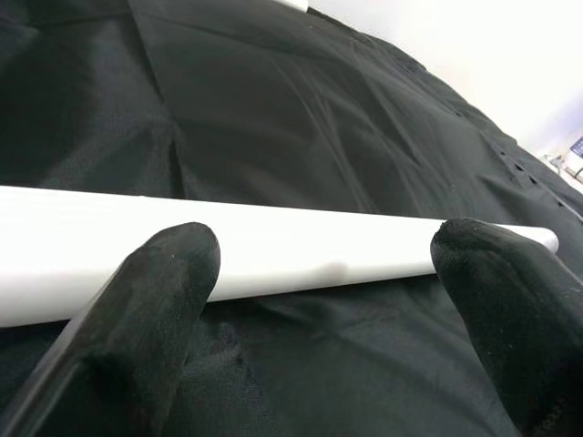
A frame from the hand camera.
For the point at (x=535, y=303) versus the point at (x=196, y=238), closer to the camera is the point at (x=535, y=303).
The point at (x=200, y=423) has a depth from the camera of 112 millimeters.
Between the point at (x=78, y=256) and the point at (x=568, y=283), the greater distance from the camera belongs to the point at (x=78, y=256).
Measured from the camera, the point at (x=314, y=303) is 165 millimeters away.
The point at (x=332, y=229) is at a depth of 149 millimeters.
